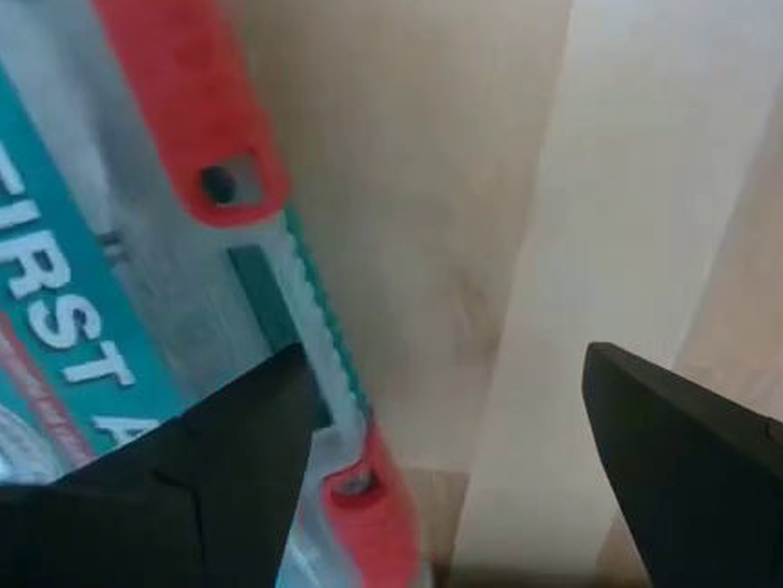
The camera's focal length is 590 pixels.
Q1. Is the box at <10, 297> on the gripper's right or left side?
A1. left

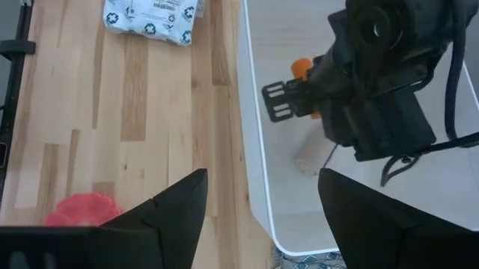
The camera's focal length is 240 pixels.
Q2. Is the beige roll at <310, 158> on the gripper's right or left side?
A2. right

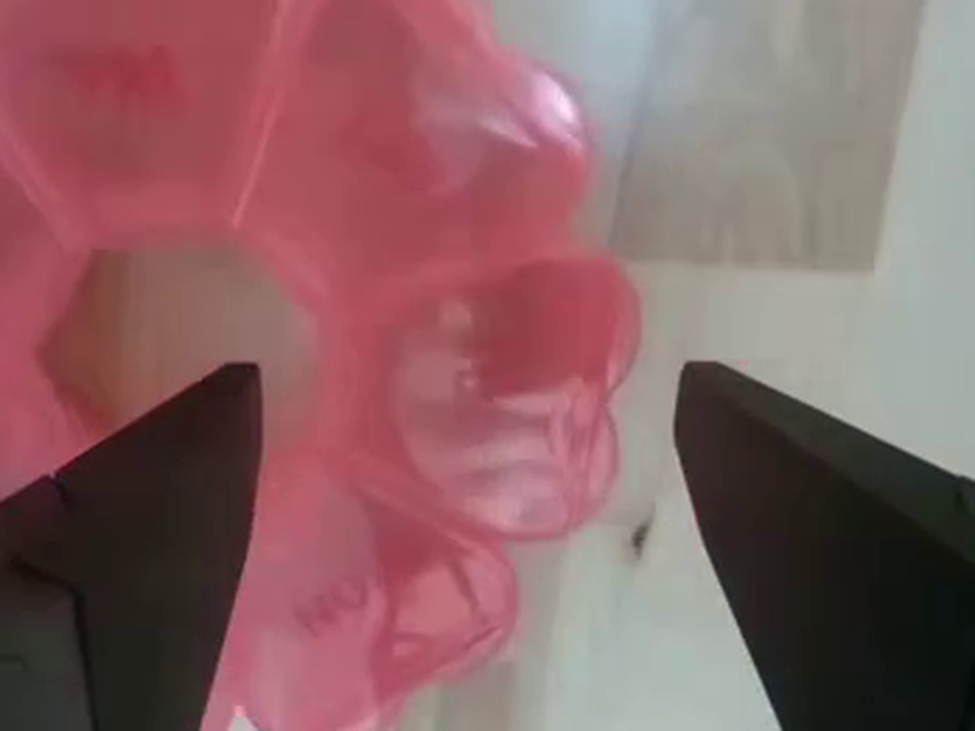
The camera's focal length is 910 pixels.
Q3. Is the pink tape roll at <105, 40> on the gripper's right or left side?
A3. left

